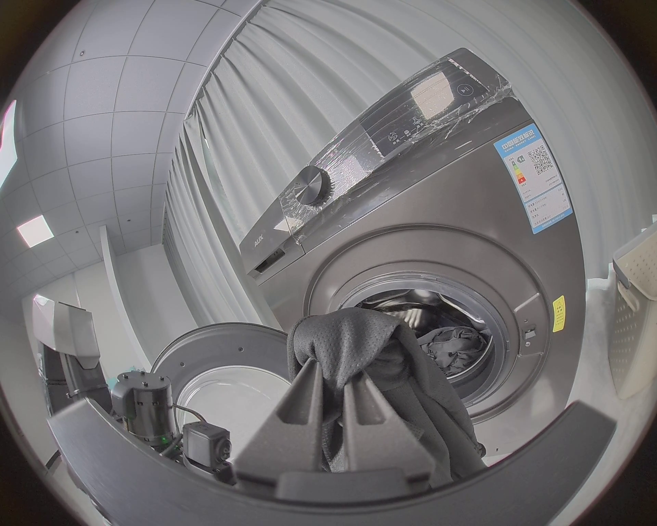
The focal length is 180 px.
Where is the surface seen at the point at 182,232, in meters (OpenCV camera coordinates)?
(-1.797, -0.366, 1.785)

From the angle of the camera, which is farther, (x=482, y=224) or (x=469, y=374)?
(x=469, y=374)

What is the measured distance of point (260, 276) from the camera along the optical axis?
413 mm

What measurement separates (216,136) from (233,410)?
1.774 metres

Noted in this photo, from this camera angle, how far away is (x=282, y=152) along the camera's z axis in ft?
2.877

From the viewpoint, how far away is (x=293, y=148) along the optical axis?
869 millimetres

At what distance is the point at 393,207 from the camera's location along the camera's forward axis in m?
0.208

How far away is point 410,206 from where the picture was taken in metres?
0.197

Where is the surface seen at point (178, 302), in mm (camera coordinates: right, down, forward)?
(-3288, 876, 3110)

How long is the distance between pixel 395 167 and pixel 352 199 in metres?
0.068

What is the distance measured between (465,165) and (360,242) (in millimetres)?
167

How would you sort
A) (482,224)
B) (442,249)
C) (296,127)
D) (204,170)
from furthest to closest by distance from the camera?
(204,170) > (296,127) > (442,249) > (482,224)

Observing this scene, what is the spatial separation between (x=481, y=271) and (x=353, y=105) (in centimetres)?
86.0

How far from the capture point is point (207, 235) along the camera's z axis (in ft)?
4.353

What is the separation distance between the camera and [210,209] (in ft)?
4.105

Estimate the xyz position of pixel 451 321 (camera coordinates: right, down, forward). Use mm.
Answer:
(371, 180, 461)

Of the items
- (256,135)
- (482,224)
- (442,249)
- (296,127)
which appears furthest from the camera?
(256,135)

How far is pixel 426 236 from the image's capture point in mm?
202

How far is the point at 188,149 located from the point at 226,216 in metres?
0.932

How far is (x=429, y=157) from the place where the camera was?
0.165 meters

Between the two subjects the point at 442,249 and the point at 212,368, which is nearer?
the point at 442,249

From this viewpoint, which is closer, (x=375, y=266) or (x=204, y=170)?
(x=375, y=266)

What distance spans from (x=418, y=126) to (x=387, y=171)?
0.064m
